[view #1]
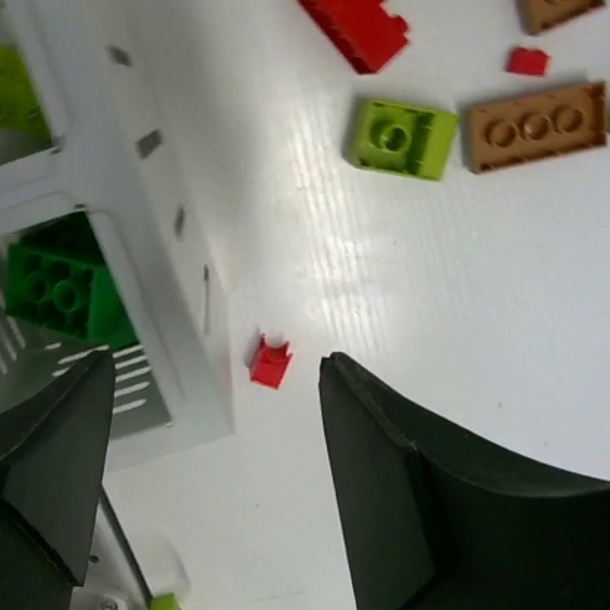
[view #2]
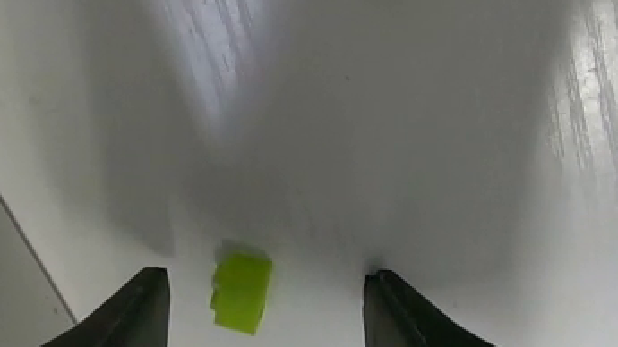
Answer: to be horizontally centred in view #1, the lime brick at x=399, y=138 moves left.
